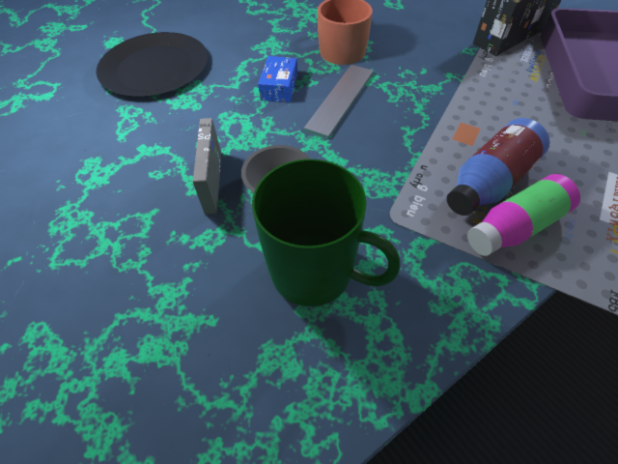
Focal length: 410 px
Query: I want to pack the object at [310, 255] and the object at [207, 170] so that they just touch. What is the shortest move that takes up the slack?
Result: 82 millimetres.
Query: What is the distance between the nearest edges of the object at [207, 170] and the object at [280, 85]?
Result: 108 millimetres.
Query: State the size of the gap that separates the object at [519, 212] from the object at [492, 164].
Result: 4 millimetres.
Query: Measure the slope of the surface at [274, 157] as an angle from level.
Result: 45°.
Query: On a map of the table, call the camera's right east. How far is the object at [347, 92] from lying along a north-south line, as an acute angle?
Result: 28°.
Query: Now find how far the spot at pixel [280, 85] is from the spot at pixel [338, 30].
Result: 117 millimetres.
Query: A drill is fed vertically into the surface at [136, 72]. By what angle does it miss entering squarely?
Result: 0°.
